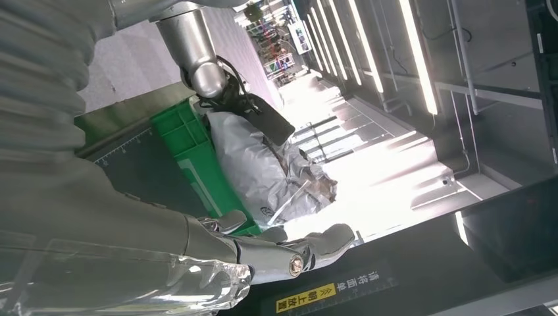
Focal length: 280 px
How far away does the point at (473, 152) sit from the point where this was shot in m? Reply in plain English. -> I'd say 3.58 m.
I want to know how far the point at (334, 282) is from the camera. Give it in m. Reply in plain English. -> Depth: 0.42 m.
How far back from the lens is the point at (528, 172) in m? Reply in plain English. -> About 2.90 m from the camera.
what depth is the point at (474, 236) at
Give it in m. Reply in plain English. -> About 0.39 m from the camera.
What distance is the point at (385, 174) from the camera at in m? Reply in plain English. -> I'd estimate 3.86 m.
